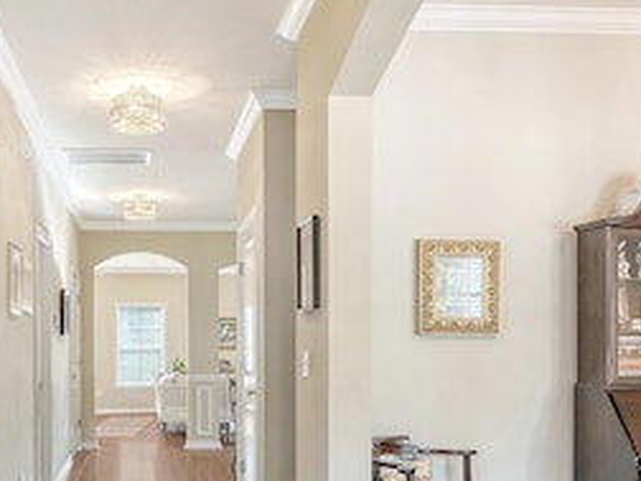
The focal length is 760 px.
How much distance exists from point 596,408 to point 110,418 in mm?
10407

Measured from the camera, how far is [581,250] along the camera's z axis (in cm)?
403

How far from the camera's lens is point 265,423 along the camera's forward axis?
4785 mm

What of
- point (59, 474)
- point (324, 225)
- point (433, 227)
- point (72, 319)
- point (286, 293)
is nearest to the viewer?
point (324, 225)

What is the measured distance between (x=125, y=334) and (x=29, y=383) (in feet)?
30.0

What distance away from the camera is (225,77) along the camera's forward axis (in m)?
4.63

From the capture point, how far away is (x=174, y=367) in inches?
490

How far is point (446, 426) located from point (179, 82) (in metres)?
2.50

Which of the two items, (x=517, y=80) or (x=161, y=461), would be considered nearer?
(x=517, y=80)

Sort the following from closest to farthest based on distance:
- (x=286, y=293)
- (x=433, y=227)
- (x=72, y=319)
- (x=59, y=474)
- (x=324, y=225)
1. (x=324, y=225)
2. (x=433, y=227)
3. (x=286, y=293)
4. (x=59, y=474)
5. (x=72, y=319)

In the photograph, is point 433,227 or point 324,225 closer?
point 324,225

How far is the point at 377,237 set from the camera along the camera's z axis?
3931mm

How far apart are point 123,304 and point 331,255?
1133 cm

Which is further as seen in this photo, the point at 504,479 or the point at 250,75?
the point at 250,75

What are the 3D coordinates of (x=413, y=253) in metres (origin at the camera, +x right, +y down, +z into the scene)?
(0.42, 0.08, 3.93)

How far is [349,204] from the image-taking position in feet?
10.8

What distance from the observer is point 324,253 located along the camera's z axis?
11.0 ft

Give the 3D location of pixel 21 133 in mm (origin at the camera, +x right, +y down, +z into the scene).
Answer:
(-1931, -693, 4772)

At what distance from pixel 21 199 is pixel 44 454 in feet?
7.40

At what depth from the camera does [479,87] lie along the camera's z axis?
13.5 feet

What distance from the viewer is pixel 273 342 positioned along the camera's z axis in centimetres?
477

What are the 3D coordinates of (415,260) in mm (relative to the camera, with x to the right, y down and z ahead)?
(436, 119, 3926)

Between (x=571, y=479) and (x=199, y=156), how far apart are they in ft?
12.6
